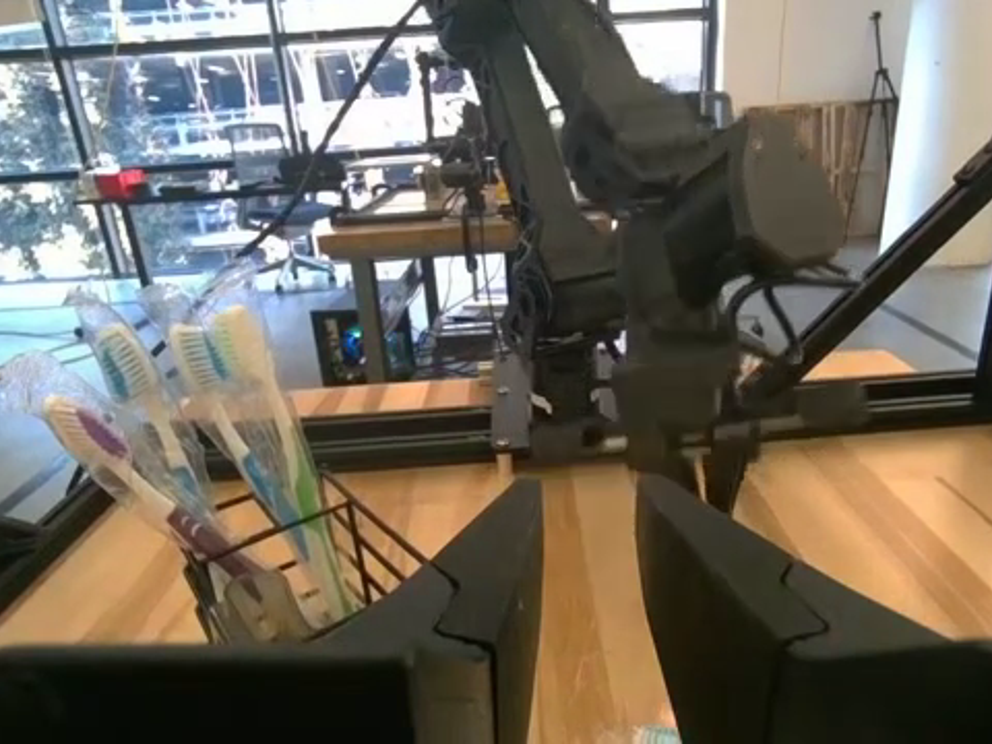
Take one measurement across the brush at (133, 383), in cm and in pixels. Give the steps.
Actual size ≈ 7.0 cm
Endpoints: (108, 325), (179, 485)
Size in pixels = √((179 - 108)² + (485 - 325)²) = 175 px
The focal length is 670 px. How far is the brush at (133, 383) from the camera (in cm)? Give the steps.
Depth = focal length · actual size / size in pixels = 670 · 7.0 / 175 = 26.8 cm
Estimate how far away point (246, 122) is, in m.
3.66
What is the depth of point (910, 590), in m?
0.37
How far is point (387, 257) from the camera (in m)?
1.77
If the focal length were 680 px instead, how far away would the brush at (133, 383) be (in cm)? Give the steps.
Depth = focal length · actual size / size in pixels = 680 · 7.0 / 175 = 27.2 cm
